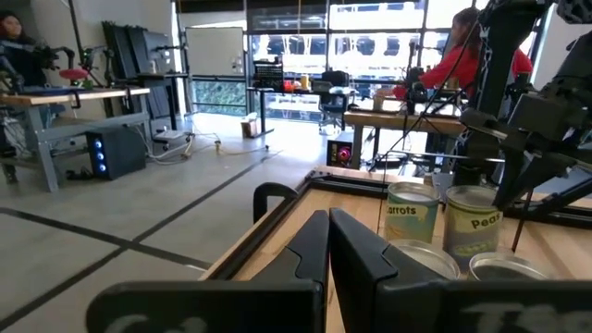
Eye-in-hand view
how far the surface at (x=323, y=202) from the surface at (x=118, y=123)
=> 10.5 ft
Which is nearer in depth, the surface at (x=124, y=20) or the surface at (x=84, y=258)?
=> the surface at (x=84, y=258)
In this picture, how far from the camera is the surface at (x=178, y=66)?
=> 14.1 ft
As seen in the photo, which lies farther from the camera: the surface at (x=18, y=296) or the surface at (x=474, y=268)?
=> the surface at (x=18, y=296)
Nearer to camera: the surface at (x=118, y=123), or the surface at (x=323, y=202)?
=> the surface at (x=323, y=202)
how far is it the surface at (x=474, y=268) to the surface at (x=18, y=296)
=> 7.0 ft
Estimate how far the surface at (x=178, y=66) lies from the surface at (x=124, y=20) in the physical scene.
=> 3.6 ft
